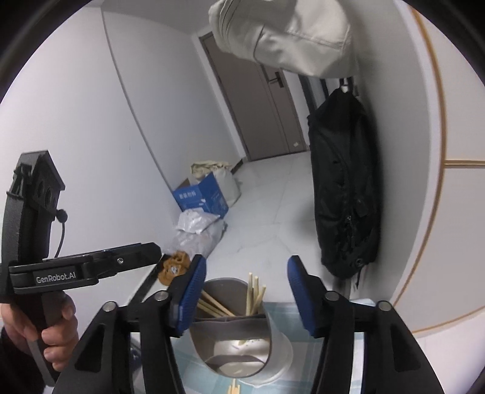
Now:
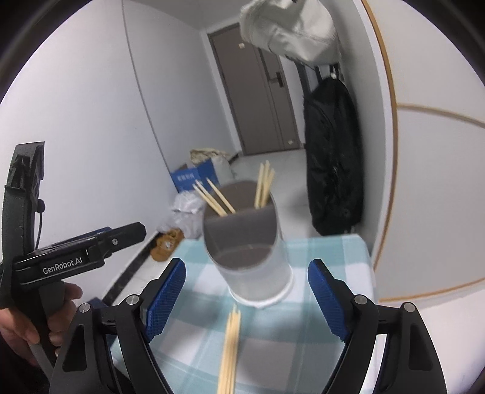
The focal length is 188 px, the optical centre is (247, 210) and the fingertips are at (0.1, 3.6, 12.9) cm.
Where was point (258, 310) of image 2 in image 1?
[257, 385]
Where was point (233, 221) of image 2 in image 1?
[227, 325]
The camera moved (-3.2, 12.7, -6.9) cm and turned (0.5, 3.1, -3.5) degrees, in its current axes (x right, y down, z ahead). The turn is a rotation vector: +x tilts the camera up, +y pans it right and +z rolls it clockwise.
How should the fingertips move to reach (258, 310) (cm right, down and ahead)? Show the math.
Match in image 1: (257, 385)
Lens distortion: too large to triangulate
Estimated depth ≈ 27.3 cm
Right of the camera ≈ 1.7 cm
Down from the camera ≈ 16.2 cm
From the fingertips = (right, down, depth) − fingertips = (1.7, 16.2, 27.3) − (0.1, 3.6, 12.9) = (1.6, 12.6, 14.4) cm
Between the fingers? no
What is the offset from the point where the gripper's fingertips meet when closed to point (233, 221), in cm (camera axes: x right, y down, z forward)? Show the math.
Match in image 1: (227, 325)
Lens distortion: too large to triangulate
Estimated depth ≈ 26.9 cm
Right of the camera = (x − centre x) × depth / focal length = (233 − 247) × 26.9 / 188 = -2.0 cm
Down from the camera = (y − centre y) × depth / focal length = (221 − 210) × 26.9 / 188 = 1.6 cm
From the fingertips = (right, down, depth) − fingertips = (-2.0, 1.6, 26.9) − (0.1, 3.6, 12.9) = (-2.1, -2.0, 14.0) cm
Between the fingers? no
